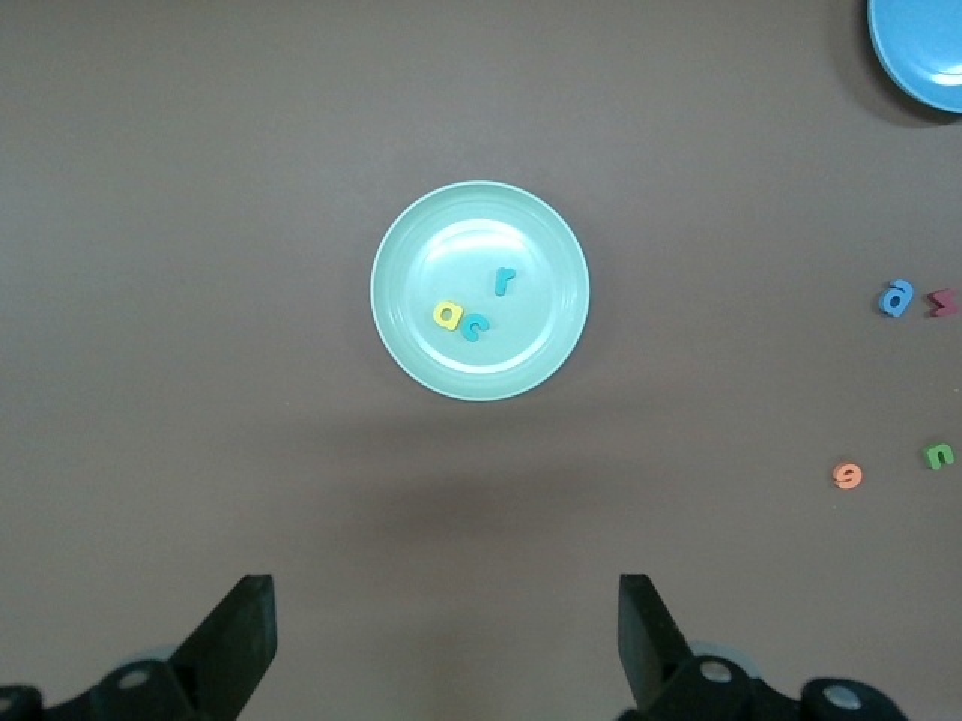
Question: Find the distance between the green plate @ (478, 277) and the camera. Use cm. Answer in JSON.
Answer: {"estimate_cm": 54.3}

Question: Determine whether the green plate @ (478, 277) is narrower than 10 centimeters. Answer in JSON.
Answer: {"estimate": false}

